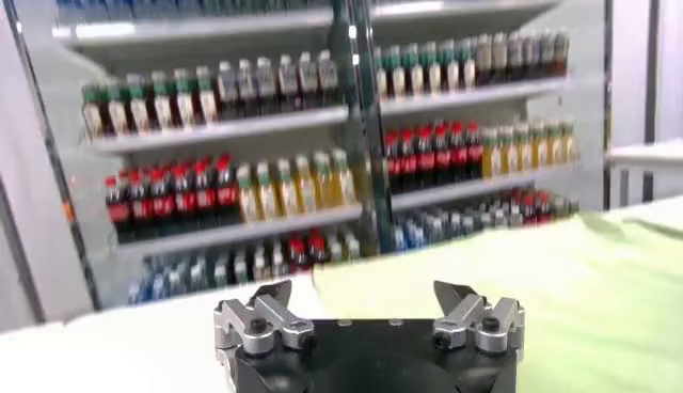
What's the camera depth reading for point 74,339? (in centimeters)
37cm
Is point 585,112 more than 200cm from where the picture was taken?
no
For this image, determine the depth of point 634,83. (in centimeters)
222cm
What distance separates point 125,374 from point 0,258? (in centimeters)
207cm
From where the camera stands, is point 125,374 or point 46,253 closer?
point 125,374
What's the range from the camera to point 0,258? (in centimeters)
174cm
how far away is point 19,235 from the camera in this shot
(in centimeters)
172cm
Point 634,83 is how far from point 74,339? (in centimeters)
297cm
